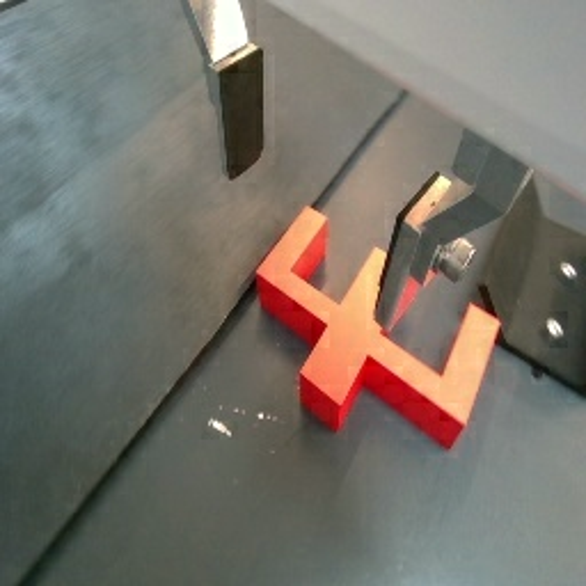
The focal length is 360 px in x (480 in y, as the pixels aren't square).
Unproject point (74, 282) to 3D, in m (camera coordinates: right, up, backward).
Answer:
(-0.131, 0.006, -0.220)

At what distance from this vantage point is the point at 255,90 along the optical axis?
0.134m

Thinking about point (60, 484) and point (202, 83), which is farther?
point (202, 83)

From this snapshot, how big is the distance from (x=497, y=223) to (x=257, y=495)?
10.79 inches

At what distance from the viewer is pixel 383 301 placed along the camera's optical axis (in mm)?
131

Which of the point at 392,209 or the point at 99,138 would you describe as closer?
the point at 99,138

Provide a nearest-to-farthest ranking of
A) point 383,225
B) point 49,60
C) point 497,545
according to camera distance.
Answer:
point 497,545 → point 49,60 → point 383,225

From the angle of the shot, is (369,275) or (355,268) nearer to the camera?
(369,275)

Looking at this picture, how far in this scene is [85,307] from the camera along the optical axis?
0.730 feet

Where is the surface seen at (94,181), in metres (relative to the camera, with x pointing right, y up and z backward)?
(-0.125, 0.055, -0.232)

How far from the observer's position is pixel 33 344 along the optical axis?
0.206 m

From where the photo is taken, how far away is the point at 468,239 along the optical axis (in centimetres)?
31.5

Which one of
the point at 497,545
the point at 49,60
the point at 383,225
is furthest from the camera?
the point at 383,225

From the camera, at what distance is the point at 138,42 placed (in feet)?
0.839

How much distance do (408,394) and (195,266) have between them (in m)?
0.161

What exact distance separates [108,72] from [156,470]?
20.3 centimetres

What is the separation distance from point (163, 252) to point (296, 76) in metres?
0.184

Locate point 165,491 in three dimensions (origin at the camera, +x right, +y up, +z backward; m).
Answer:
(-0.075, -0.091, -0.222)

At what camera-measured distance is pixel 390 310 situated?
0.131 m

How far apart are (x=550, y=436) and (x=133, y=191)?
30.1cm

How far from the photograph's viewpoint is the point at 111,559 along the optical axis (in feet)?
0.669

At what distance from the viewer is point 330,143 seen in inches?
13.91

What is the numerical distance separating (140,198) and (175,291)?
54 millimetres
